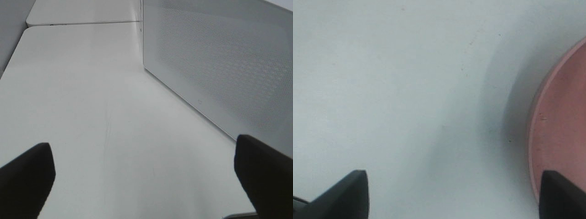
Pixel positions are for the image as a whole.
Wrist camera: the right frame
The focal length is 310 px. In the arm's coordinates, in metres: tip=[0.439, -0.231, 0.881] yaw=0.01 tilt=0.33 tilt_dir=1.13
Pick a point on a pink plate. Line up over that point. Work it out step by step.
Pink plate: at (567, 136)
Where the gripper would land: (427, 141)
Error right in the image ≈ 0.114 m
Error up in the image ≈ 0.003 m
Image right, in the arm's axes = (cos(yaw), sin(yaw)) = (cos(0.01), sin(0.01)) = (1.000, 0.010)
Image up, in the arm's axes = (-sin(yaw), cos(yaw)) = (-0.010, 1.000)
Move = error right × image right + error up × image up = 0.114 × (1.000, 0.010) + 0.003 × (-0.010, 1.000) = (0.114, 0.004) m
Target = tip + move = (0.439, -0.231) + (0.114, 0.004) = (0.553, -0.227) m
Distance to move = √(0.114² + 0.004²) = 0.114 m
Lined up before the move (within 0.02 m)? 0.114 ≥ 0.02, so no
